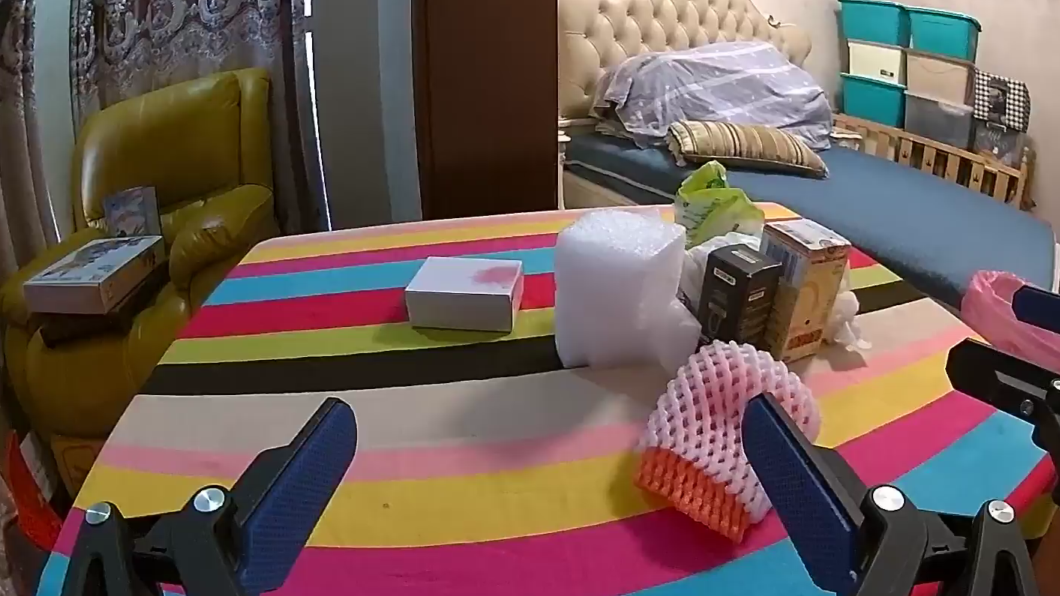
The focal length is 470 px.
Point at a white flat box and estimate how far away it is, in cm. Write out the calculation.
Location: (466, 292)
Edges: (405, 291), (520, 297)
Span in pixels = √((520 - 405)² + (297 - 291)²) = 115 px
Actual span ≈ 9.6 cm
Distance from the camera = focal length × actual span / span in pixels = 470 × 9.6 / 115 = 39.2 cm
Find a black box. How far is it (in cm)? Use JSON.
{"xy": [738, 294], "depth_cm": 28.7}
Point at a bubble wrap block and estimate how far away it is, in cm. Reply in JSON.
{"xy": [614, 280], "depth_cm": 27.4}
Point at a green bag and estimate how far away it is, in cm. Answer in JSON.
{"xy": [712, 200], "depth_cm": 40.2}
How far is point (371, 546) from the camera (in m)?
0.194
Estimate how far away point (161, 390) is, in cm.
28.2
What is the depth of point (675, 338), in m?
0.306
